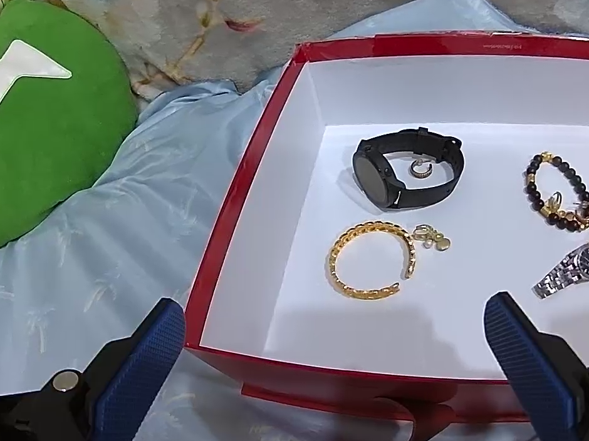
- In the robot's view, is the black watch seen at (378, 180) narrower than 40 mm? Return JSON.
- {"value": false}
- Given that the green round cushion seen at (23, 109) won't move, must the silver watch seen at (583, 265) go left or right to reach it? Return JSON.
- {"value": "left"}
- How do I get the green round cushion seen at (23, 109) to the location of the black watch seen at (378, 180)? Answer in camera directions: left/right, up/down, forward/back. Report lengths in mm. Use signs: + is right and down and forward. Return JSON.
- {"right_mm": 387, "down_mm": 84, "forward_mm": -67}
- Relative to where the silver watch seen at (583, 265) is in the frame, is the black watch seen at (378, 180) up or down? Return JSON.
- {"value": "up"}
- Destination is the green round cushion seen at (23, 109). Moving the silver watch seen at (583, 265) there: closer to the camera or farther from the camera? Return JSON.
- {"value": "farther"}
